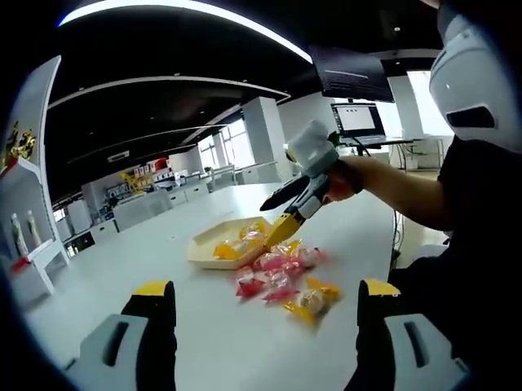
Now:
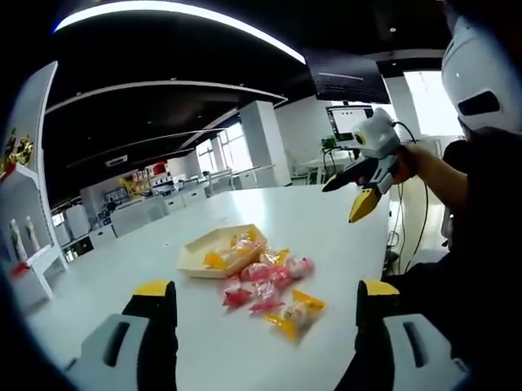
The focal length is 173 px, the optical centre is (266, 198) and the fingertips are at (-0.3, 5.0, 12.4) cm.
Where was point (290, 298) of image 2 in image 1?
[305, 286]
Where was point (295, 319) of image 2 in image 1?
[312, 305]
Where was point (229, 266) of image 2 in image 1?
[241, 256]
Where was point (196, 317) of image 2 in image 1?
[208, 307]
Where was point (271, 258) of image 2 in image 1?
[282, 249]
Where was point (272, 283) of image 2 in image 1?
[286, 272]
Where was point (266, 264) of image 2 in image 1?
[278, 254]
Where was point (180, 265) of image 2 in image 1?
[190, 256]
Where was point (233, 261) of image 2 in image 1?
[245, 251]
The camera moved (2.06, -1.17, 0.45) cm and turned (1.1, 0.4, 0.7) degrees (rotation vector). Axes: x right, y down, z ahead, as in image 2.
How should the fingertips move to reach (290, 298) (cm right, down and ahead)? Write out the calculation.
Same point in image 1: (305, 286)
Lens distortion: too large to triangulate
Depth by eye ≈ 21.2 cm
Right of the camera ≈ 3.4 cm
Down from the camera ≈ 14.1 cm
From the fingertips = (right, down, depth) - fingertips = (3.4, 14.1, 21.2) - (-0.3, 5.0, 12.4) = (3.7, 9.1, 8.8) cm
If I closed now, would that point be between the fingertips? no
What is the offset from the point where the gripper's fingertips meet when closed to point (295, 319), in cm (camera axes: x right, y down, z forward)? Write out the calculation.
Same point in image 1: (312, 305)
Lens distortion: too large to triangulate
Depth by eye ≈ 15.6 cm
Right of the camera ≈ 3.3 cm
Down from the camera ≈ 13.6 cm
From the fingertips = (right, down, depth) - fingertips = (3.3, 13.6, 15.6) - (-0.3, 5.0, 12.4) = (3.6, 8.6, 3.2) cm
If I closed now, would that point be between the fingertips? no
